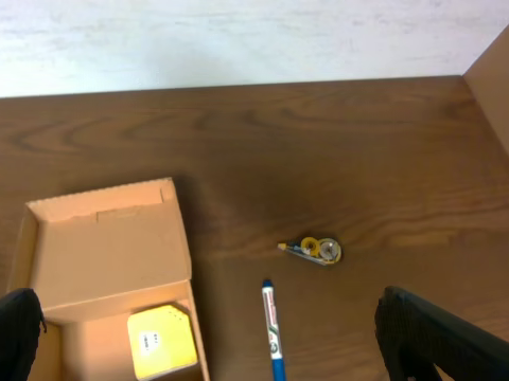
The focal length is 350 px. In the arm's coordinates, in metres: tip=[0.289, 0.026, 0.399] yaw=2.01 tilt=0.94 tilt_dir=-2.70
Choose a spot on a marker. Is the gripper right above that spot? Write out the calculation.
Marker: at (268, 291)
Going straight down, the gripper lands at: (207, 366)
Error right in the picture ≈ 0.087 m
Error up in the picture ≈ 0.097 m
Picture right, in the arm's axes = (cos(yaw), sin(yaw)) = (cos(2.01), sin(2.01)) = (-0.425, 0.905)
Picture up, in the arm's axes = (-sin(yaw), cos(yaw)) = (-0.905, -0.425)
Move = error right × picture right + error up × picture up = 0.087 × (-0.425, 0.905) + 0.097 × (-0.905, -0.425) = (-0.125, 0.038) m
Target = tip + move = (0.289, 0.026) + (-0.125, 0.038) = (0.164, 0.064) m
Length of the move = √((-0.125)² + 0.038²) = 0.131 m
Lined up (within 0.02 m)? 0.131 ≥ 0.02, so no
